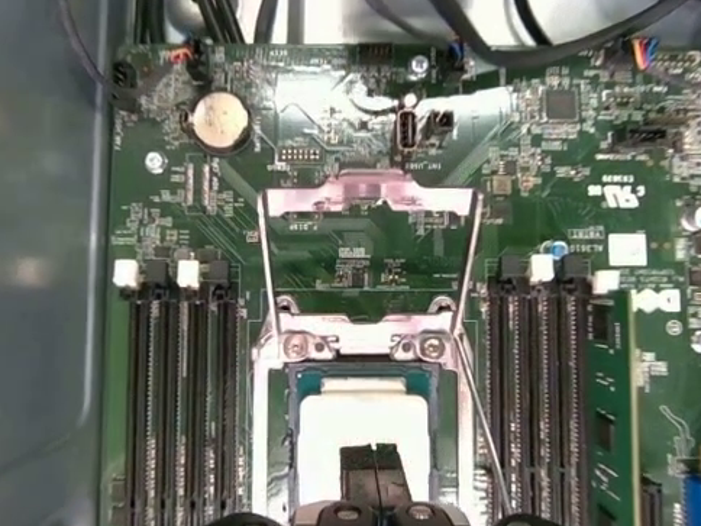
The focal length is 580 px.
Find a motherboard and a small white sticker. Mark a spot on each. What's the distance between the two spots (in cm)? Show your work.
Motherboard: at (523, 278), depth ≈ 19.3 cm
Small white sticker: at (626, 247), depth ≈ 20.4 cm
Offset in the image plane ≈ 4.2 cm
Depth offset = 20.4 - 19.3 = 1.1 cm
Distance = sqrt(offset in the image plane^2 + depth offset^2) = sqrt(4.2^2 + 1.1^2) = 4.3 cm
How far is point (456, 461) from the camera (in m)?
0.20
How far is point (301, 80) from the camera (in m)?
0.21
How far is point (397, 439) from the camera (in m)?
0.19
